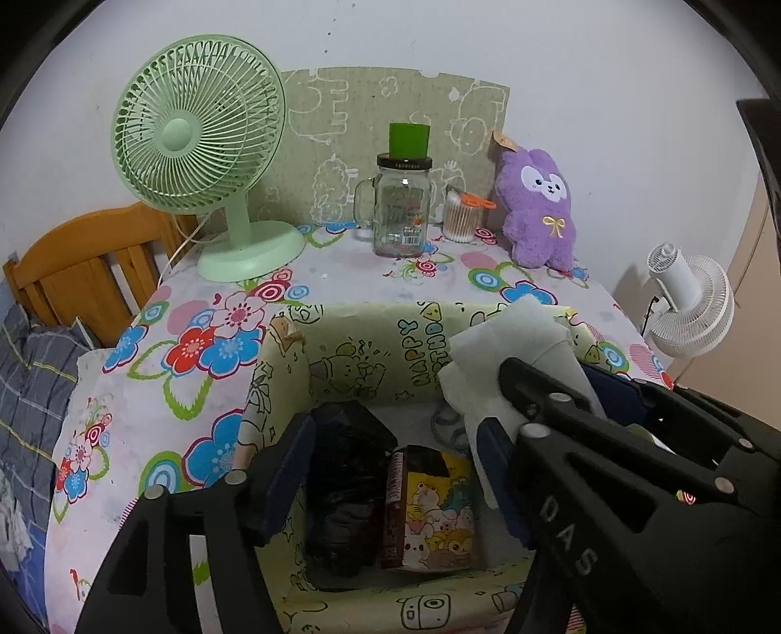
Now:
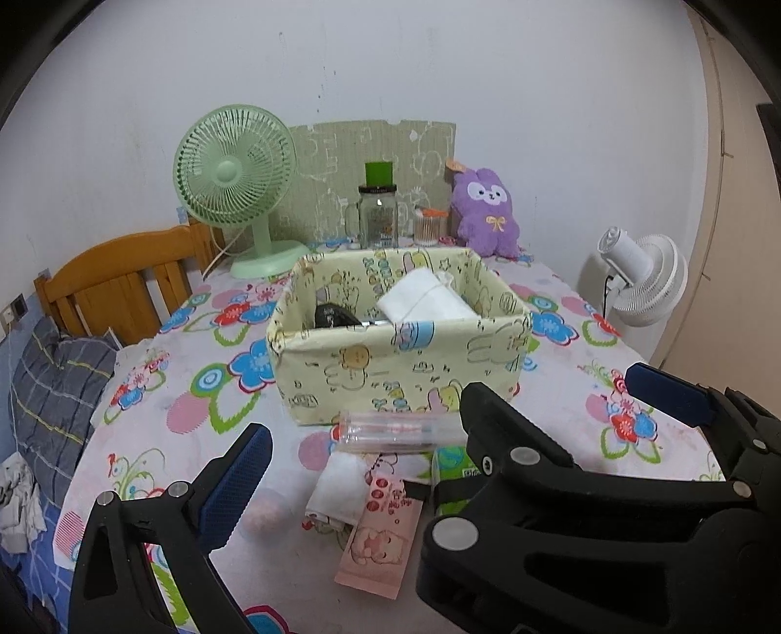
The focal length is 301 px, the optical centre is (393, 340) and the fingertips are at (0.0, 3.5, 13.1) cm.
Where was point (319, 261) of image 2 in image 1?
[315, 320]
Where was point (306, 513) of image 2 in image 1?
out of view
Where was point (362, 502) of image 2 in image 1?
out of view
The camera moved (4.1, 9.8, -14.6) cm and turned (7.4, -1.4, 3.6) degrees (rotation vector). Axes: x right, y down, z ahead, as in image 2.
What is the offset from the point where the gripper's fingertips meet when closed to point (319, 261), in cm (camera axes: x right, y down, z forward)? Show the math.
Match in image 1: (315, 320)
Lens distortion: small
Corrected for the turn = (315, 320) rotated by (-7.4, 1.4, -3.6) degrees = (323, 364)
Disparity in y = 364 - 261 = 103 px
Pixels from centre = 364 - 340 = 24 px
Depth = (focal length * move down - pixels from centre * move ahead) / disparity = (301 * 9.8 - 24 * (-14.6)) / 103 = (2949.8 - (-350.4)) / 103 = 3300.2 / 103 = 32.0 cm
Right of the camera ~ -8.2 cm
Down from the camera ~ -8.8 cm
Offset = (right, down, depth) - fingertips = (-8.2, -8.8, 32.0) - (0.0, 3.5, 13.1) = (-8.2, -12.3, 18.9) cm
Between the fingers? no
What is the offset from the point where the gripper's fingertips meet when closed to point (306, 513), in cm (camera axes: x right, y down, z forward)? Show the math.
Match in image 1: out of view, so can't triangulate
Depth by eye ~ 16.7 cm
Right of the camera ~ -5.7 cm
Down from the camera ~ 11.3 cm
Offset = (right, down, depth) - fingertips = (-5.7, 11.3, 16.7) - (0.0, 3.5, 13.1) = (-5.7, 7.8, 3.6) cm
Between the fingers? no
